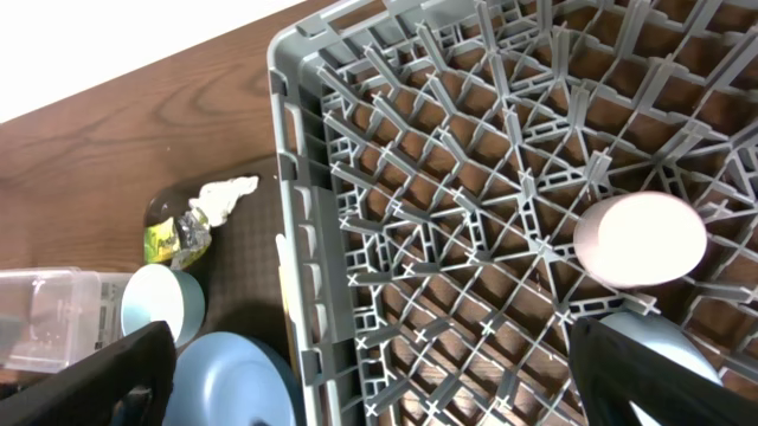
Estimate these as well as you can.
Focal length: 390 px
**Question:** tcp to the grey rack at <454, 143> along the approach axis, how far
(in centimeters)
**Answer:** Approximately 26.1 centimeters

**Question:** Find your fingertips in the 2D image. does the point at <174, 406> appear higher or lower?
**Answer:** Lower

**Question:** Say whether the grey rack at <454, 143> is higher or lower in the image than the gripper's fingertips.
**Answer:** Higher

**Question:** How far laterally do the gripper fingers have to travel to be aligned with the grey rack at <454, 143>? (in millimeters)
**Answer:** 67 millimeters to the right

